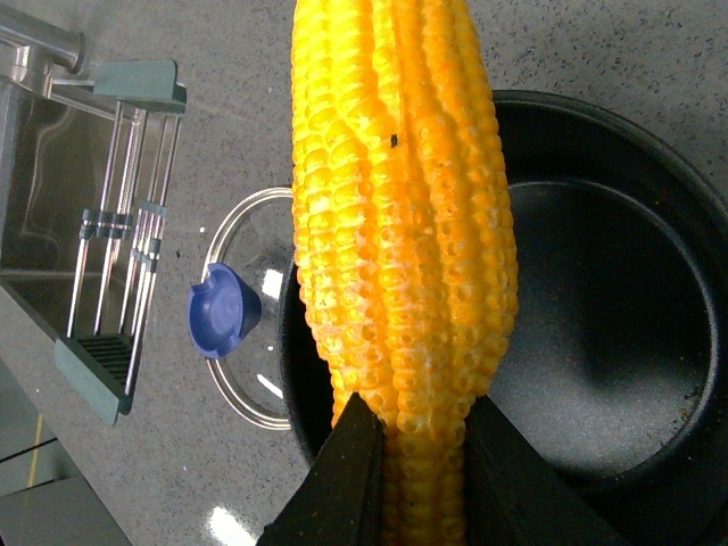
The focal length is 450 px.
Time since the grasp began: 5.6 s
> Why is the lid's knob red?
It isn't red; it's blue.
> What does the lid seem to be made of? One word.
Glass
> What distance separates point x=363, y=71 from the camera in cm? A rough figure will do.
9 cm
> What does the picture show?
A gripper holds a corn cob over a black pot on a speckled grey counter, with a clear lid and a sink rack nearby.
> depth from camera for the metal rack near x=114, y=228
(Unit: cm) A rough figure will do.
54 cm
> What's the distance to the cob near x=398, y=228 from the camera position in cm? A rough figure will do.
8 cm
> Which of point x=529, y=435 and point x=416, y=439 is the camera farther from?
point x=529, y=435
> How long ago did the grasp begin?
5.6 s ago
